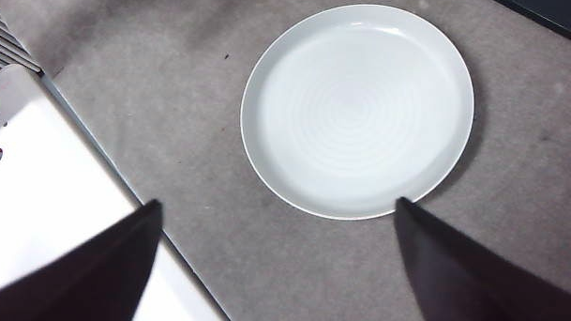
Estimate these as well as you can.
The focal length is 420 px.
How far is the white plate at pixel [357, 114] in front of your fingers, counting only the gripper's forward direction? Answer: Roughly 22.0 centimetres.
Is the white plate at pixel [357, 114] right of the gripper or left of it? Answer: Right for the white plate at pixel [357, 114].
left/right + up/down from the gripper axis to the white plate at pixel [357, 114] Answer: It's 6.5 centimetres right and 5.7 centimetres down in the gripper's frame.
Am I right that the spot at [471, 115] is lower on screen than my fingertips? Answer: No.
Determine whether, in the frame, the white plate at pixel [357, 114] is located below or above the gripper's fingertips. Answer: The white plate at pixel [357, 114] appears above the gripper's fingertips in the frame.
